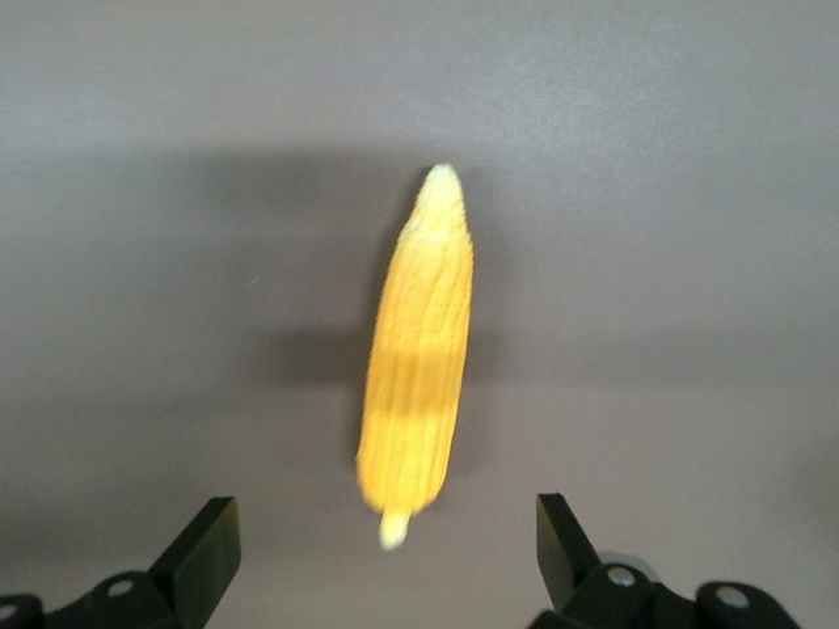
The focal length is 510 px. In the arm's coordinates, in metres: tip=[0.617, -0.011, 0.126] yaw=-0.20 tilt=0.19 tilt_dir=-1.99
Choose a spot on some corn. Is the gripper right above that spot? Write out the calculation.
Corn: at (417, 354)
Spot straight below the gripper: (404, 391)
Gap right in the image ≈ 0.006 m
Gap up in the image ≈ 0.019 m
Image right, in the arm's axes = (cos(yaw), sin(yaw)) = (cos(-0.20), sin(-0.20)) = (0.980, -0.199)
Image up, in the arm's axes = (-sin(yaw), cos(yaw)) = (0.199, 0.980)
Move = gap right * image right + gap up * image up = 0.006 * (0.980, -0.199) + 0.019 * (0.199, 0.980) = (0.010, 0.017) m
Target = tip + move = (0.617, -0.011) + (0.010, 0.017) = (0.627, 0.006) m
Distance to move = sqrt(0.010^2 + 0.017^2) = 0.01972 m
Lined up (within 0.02 m)? 0.01972 < 0.02, so yes
